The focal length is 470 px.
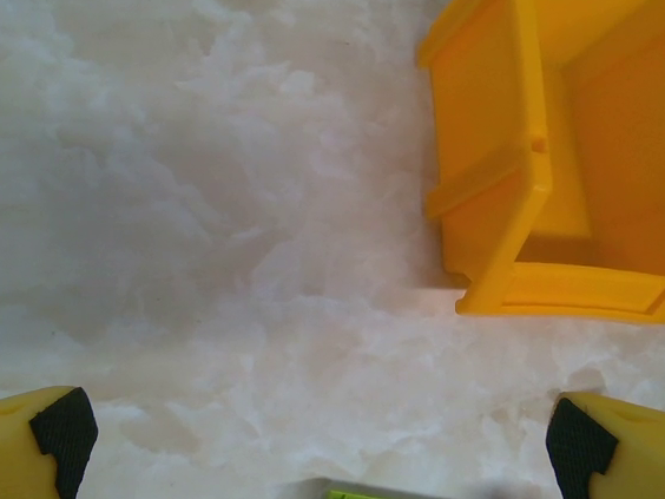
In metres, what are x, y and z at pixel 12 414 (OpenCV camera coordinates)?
(-0.054, 0.028, 0.076)

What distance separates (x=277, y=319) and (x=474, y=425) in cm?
10.7

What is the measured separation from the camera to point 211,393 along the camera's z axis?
0.18 metres

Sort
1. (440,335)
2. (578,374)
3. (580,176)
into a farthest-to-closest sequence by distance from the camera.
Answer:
(580,176)
(578,374)
(440,335)

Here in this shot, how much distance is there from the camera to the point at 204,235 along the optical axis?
0.20m

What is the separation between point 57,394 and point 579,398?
0.10 m

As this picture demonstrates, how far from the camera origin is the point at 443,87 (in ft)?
0.82

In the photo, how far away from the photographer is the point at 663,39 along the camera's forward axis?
246 millimetres

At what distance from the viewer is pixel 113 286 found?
18.2 cm

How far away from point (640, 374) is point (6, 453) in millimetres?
298

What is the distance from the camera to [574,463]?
0.09 m

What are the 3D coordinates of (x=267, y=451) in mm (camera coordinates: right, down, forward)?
(-26, 81, 187)

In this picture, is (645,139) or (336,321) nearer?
(336,321)

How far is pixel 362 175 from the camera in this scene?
0.770ft

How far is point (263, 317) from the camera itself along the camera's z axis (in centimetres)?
20.0

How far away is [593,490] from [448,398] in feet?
0.46

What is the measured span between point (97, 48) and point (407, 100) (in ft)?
0.52

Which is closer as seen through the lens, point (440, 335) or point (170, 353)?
point (170, 353)

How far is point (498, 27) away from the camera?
20.3 cm

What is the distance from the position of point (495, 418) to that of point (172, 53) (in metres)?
0.23

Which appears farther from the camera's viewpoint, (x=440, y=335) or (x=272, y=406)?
(x=440, y=335)

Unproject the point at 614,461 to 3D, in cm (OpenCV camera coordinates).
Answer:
(4.6, 3.5, 7.7)

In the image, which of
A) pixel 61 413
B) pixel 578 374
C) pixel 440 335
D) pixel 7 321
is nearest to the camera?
pixel 61 413
